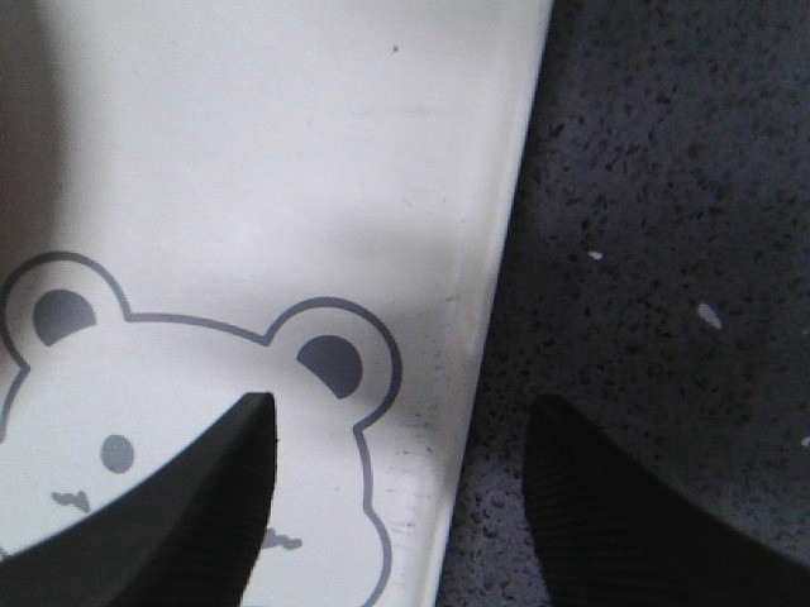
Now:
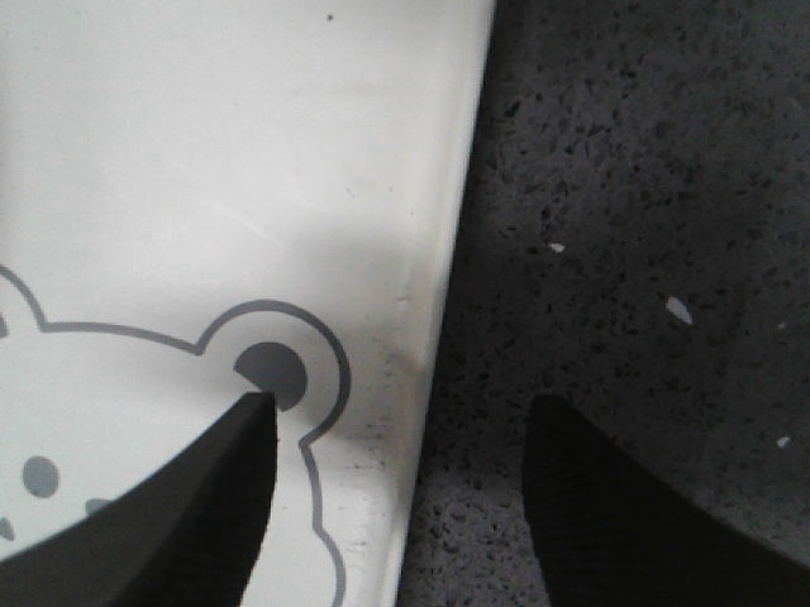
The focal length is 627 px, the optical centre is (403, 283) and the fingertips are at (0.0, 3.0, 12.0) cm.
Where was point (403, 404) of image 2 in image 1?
[450, 395]
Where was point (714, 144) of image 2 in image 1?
[743, 164]
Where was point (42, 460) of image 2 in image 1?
[119, 439]
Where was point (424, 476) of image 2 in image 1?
[467, 464]
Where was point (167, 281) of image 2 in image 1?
[240, 278]
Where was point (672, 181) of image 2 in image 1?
[704, 197]
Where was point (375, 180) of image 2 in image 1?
[430, 191]
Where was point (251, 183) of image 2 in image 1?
[319, 193]
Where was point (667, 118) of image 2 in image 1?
[699, 140]
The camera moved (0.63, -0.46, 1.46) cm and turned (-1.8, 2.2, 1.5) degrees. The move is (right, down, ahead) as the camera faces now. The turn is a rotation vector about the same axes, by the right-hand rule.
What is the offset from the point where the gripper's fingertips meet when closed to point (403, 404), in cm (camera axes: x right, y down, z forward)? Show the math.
In image 1: (450, 395)
Lens distortion: small
With the camera's turn undone = (450, 395) rotated by (1.8, -2.2, -1.5) degrees = (428, 374)
Parallax in y = 374 − 404 = -30 px
Pixels from centre = 374 − 283 = 91 px
Depth = (focal length × move down − pixels from centre × move ahead) ÷ parallax = (627 × (-0.46) − 91 × 1.46) ÷ (-30) = (-288.42 − 132.86) ÷ (-30) = -421.28 ÷ (-30) = 14.0 cm
Right of the camera = (x − centre x) × depth ÷ focal length = (403 − 403) × 14.0 ÷ 627 = 0.0 cm
Down from the camera = (y − centre y) × depth ÷ focal length = (404 − 283) × 14.0 ÷ 627 = 2.7 cm
From the fingertips = (right, down, depth) − fingertips = (0.0, 2.7, 14.0) − (0.0, 3.0, 12.0) = (0.0, -0.3, 2.0) cm
Between the fingers? no
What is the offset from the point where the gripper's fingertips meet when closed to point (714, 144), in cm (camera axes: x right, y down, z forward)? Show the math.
In image 1: (743, 164)
Lens distortion: small
With the camera's turn undone = (743, 164) rotated by (1.8, -2.2, -1.5) degrees = (711, 138)
Parallax in y = 138 − 144 = -6 px, too small to triangulate
Depth ≈ 13.2 cm
Right of the camera = (x − centre x) × depth ÷ focal length = (714 − 403) × 13.2 ÷ 627 = 6.5 cm
Down from the camera = (y − centre y) × depth ÷ focal length = (144 − 283) × 13.2 ÷ 627 = -2.9 cm
From the fingertips = (right, down, depth) − fingertips = (6.5, -2.9, 13.2) − (0.0, 3.0, 12.0) = (6.5, -5.9, 1.2) cm
Between the fingers? no
